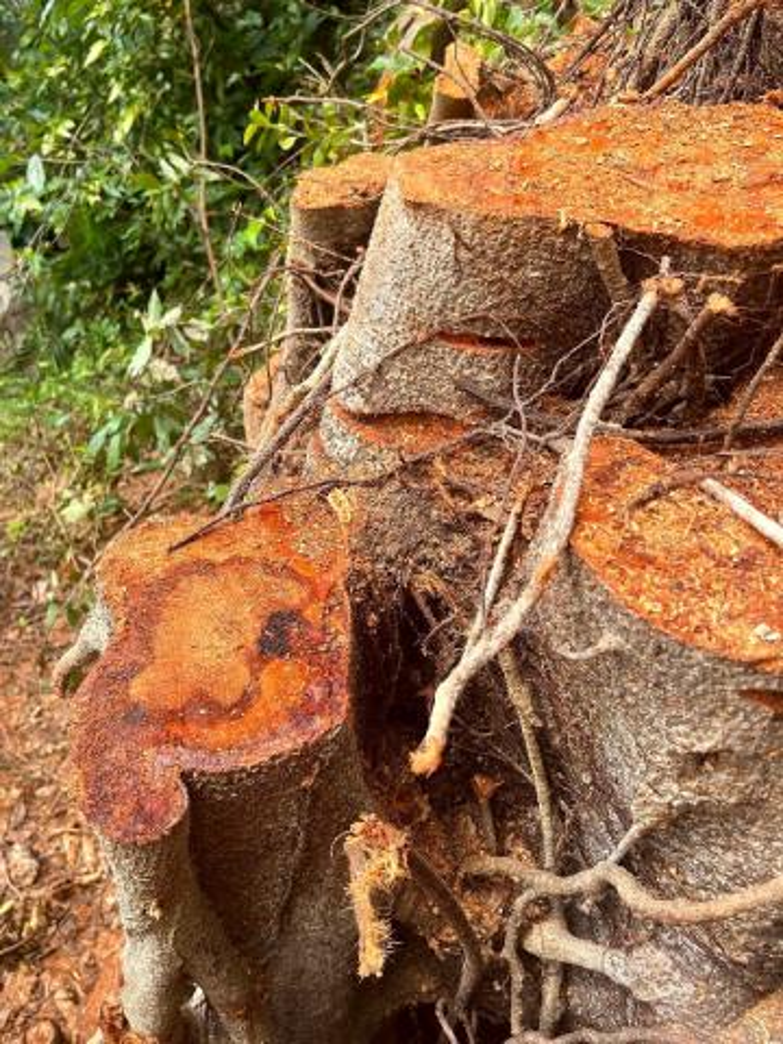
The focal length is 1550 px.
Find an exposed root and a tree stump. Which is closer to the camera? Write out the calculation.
Exposed root: pixel (547, 538), depth ~ 124.1 cm
Tree stump: pixel (327, 246), depth ~ 182.4 cm
Compare the depths: 124.1 < 182.4
Closer to the camera: exposed root
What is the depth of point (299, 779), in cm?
136.0
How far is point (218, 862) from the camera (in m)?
1.414
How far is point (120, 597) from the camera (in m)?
1.442
